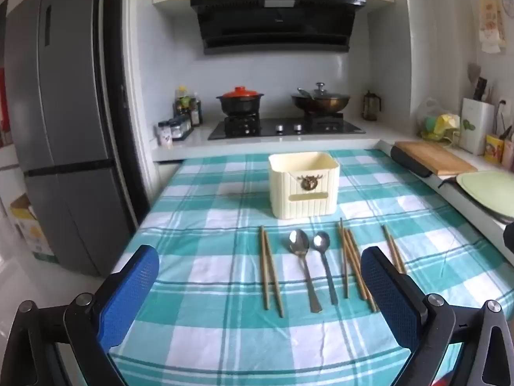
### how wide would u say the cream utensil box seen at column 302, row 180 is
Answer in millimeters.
I'd say 163 mm.

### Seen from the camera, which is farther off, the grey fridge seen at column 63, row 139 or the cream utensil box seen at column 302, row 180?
It's the grey fridge.

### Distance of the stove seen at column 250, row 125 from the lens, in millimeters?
About 1214 mm.

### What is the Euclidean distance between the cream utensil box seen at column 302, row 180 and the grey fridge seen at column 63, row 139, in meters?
Looks like 1.145 m.

